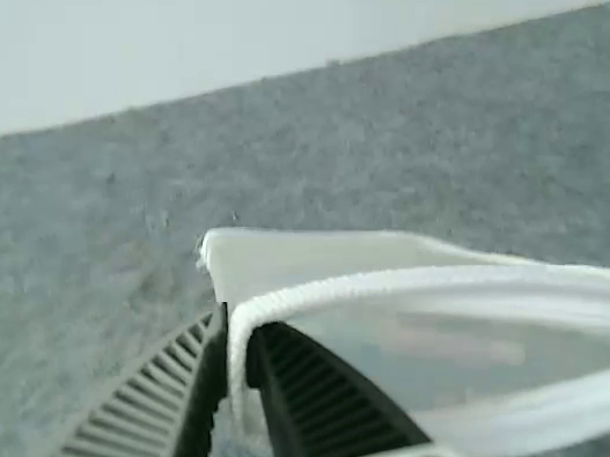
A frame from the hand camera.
Q: At what distance from the camera does the surface at (32, 223) appear?
(A) 30.7 inches (B) 14.8 inches (C) 21.3 inches
A: (B)
Q: what depth is the surface at (568, 228) at
(A) 20.6 inches (B) 30.3 inches (C) 44.6 inches (D) 14.0 inches
A: (D)
Q: Going by depth from the camera, is the surface at (372, 24) the nearer one relative to the surface at (53, 237)?
(A) No (B) Yes
A: (A)
